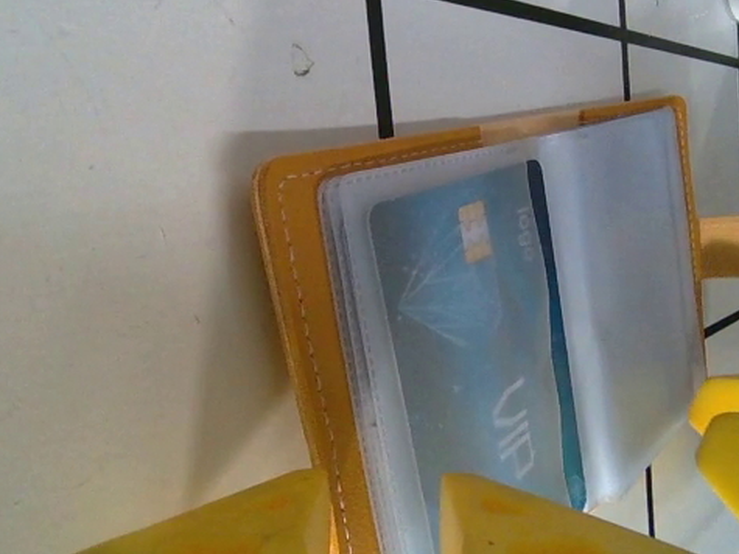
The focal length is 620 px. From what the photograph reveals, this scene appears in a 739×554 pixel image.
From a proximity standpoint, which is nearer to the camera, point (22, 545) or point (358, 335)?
point (22, 545)

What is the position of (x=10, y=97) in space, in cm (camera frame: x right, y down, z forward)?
(-4.4, -2.2, 7.5)

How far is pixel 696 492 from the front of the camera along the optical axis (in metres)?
0.22

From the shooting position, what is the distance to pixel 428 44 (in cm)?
12.4

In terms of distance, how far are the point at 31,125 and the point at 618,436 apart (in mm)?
150

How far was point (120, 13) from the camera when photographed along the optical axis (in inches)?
3.30

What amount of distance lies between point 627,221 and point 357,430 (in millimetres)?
103

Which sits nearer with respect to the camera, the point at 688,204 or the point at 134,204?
the point at 134,204

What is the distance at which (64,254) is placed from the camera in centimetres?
8.0

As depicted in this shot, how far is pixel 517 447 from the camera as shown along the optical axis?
0.13 metres

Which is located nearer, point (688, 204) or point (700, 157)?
point (688, 204)

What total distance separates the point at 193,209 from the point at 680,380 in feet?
0.53

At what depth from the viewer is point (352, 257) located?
0.10m

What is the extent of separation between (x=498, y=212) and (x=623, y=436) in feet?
0.26

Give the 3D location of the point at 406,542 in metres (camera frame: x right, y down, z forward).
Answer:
(0.007, 0.047, 0.108)

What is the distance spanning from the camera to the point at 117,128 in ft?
0.28

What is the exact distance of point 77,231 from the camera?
81 mm

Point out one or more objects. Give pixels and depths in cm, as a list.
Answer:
- tan-orange leather wallet (297, 352): 9.5 cm
